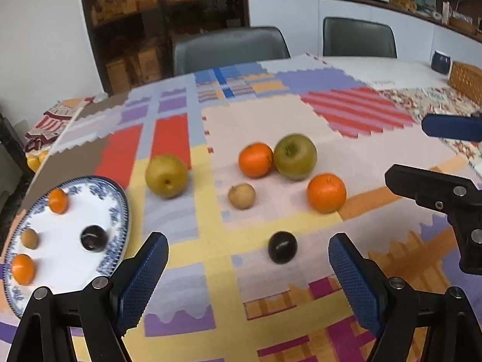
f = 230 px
[request] Would sliding the yellow pear a little rightward in the image bring it nearer to the small brown fruit at 242,195?
[a] no [b] yes
[reply] [b] yes
[request] With y measured downward from the top of the image, whose center has the higher y number, the dark plum or the yellow pear?
[a] the yellow pear [b] the dark plum
[reply] [b] the dark plum
[request] If the photo were cut along a vertical line running between the dark plum and the yellow pear, which piece would hold the yellow pear, the right or left one?
[a] right [b] left
[reply] [b] left
